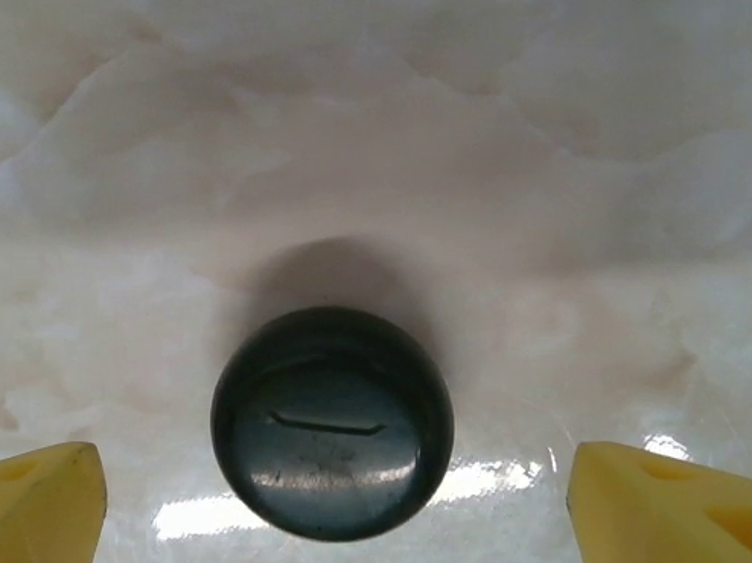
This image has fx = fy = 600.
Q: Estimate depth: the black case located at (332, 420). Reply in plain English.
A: Estimated at 0.112m.
